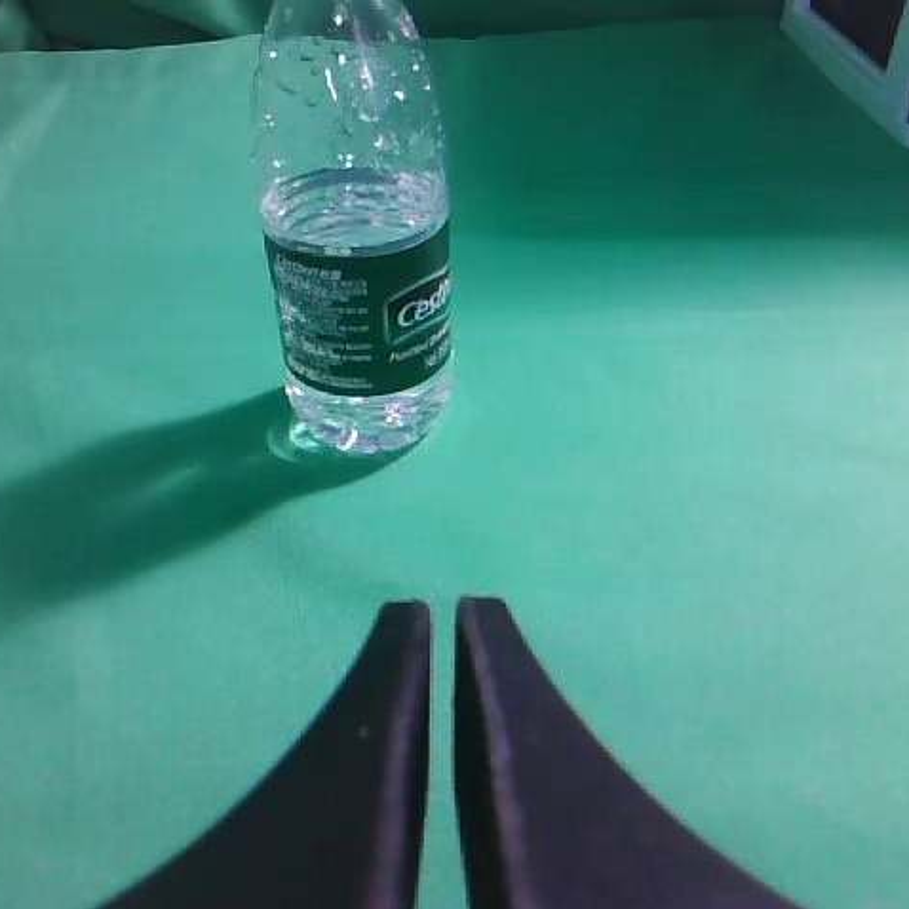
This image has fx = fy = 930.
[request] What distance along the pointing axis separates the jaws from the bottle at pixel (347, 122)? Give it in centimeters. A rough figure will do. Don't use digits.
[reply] Seventeen centimetres
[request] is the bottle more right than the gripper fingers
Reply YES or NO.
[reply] NO
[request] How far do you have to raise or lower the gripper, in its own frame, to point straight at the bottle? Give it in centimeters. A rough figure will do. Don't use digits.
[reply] Up six centimetres
